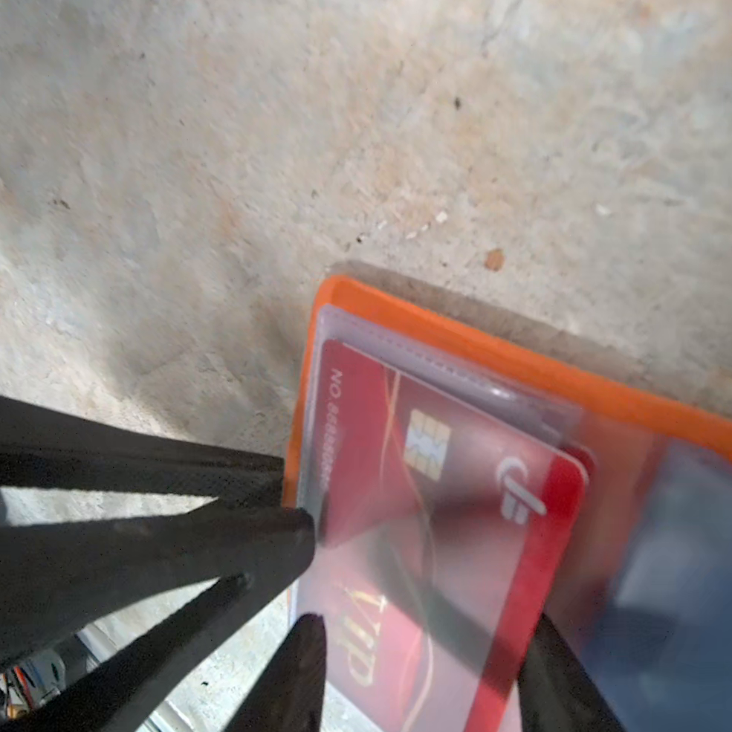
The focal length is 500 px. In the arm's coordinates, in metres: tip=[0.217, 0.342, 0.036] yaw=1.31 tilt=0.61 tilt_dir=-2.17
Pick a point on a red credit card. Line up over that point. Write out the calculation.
Red credit card: pixel (449, 500)
Where the gripper would land: (436, 607)
Offset right in the picture ≈ 0.003 m
Offset up in the picture ≈ 0.025 m
Picture right, in the arm's axes = (cos(yaw), sin(yaw)) = (cos(1.31), sin(1.31)) = (0.258, 0.966)
Picture up, in the arm's axes = (-sin(yaw), cos(yaw)) = (-0.966, 0.258)
Move = offset right × picture right + offset up × picture up = 0.003 × (0.258, 0.966) + 0.025 × (-0.966, 0.258) = (-0.023, 0.009) m
Goal = tip + move = (0.217, 0.342) + (-0.023, 0.009) = (0.194, 0.351) m
Distance to move = √((-0.023)² + 0.009²) = 0.025 m
Lined up before the move (within 0.02 m)? 0.025 ≥ 0.02, so no
